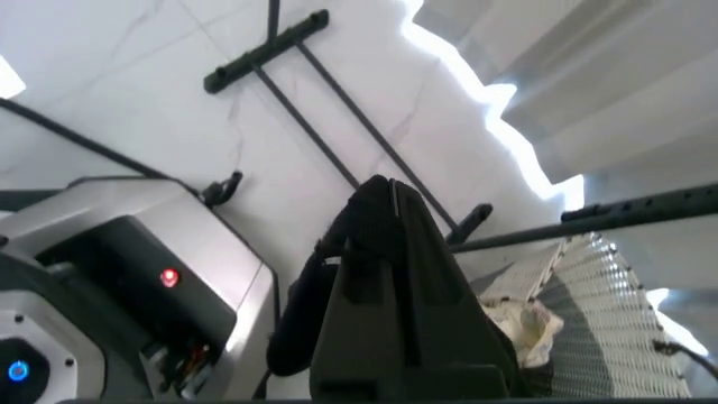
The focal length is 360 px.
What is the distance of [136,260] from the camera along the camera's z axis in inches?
23.42

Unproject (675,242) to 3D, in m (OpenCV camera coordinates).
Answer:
(0.803, 0.108, 0.909)

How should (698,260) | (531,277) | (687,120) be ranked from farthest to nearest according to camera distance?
(698,260), (687,120), (531,277)

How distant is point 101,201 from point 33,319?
298 mm

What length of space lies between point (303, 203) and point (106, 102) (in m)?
0.53

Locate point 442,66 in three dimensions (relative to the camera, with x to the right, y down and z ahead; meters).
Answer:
(0.260, -0.407, 1.109)

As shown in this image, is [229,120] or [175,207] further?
[229,120]

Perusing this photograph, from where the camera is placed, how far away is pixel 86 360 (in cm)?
34.6

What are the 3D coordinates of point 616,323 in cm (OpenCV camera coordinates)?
(48.5, 23.1, 67.4)

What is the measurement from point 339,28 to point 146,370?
98.3cm

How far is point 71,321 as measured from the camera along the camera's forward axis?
36.0 centimetres

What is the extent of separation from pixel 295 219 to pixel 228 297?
1.162 ft

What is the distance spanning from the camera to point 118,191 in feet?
1.98

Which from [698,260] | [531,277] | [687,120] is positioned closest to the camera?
[531,277]

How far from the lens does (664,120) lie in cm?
75.1

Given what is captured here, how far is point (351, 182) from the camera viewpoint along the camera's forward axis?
3.247ft

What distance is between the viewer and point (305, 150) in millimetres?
976

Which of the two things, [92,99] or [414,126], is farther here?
[414,126]

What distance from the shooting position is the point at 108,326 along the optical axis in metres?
0.40

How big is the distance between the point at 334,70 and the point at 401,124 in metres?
0.24

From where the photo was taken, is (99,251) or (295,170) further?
(295,170)

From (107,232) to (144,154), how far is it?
13.10 inches

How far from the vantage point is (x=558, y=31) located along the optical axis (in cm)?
81.8
